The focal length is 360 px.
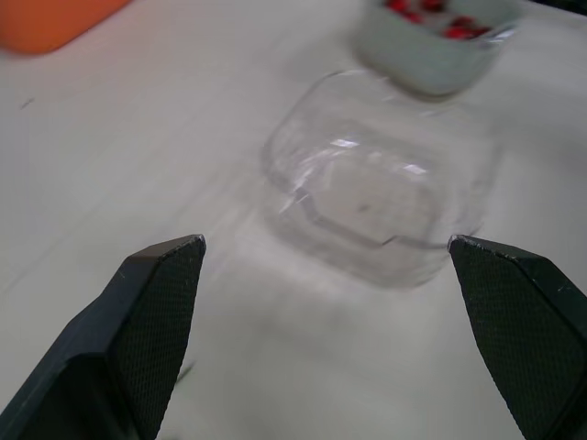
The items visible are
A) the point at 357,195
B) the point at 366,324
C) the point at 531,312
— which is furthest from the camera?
the point at 357,195

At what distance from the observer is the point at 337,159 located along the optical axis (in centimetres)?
34.3

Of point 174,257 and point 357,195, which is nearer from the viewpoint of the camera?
point 174,257

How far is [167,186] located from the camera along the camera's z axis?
0.311m

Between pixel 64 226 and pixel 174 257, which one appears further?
pixel 64 226

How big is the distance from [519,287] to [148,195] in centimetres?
28.8

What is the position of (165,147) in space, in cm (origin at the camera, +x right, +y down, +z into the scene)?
(-12.1, -6.6, 33.9)

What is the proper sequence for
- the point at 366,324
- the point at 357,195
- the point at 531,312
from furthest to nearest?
1. the point at 357,195
2. the point at 366,324
3. the point at 531,312

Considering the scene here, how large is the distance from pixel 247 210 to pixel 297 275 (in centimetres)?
7.2

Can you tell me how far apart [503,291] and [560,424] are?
0.084 feet

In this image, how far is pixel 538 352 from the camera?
6.6 cm

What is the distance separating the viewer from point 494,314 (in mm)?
81

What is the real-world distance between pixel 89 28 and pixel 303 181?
34.9 cm

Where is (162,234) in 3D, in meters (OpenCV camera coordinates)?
(-0.103, 0.013, 0.282)

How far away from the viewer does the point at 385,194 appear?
0.324m

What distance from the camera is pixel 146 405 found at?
0.065 meters

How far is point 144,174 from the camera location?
0.317 m

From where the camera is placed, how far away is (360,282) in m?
0.269

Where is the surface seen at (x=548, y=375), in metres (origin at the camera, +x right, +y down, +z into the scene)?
(0.046, 0.029, 0.064)

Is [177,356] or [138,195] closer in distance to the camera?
[177,356]

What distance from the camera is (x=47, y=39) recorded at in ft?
1.302

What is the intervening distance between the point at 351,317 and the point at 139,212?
0.610 feet

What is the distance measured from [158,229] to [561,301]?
269 mm
